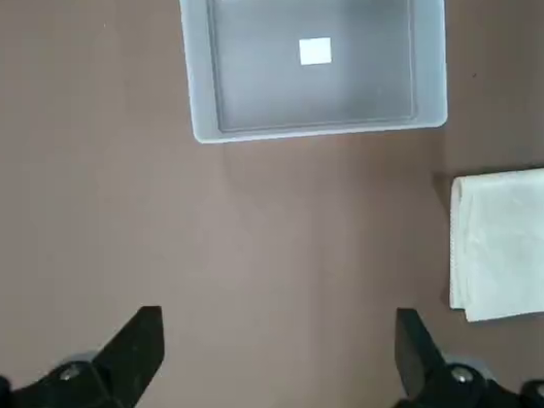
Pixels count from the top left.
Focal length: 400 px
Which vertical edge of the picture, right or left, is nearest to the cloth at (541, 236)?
right
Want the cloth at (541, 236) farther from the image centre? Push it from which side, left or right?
left
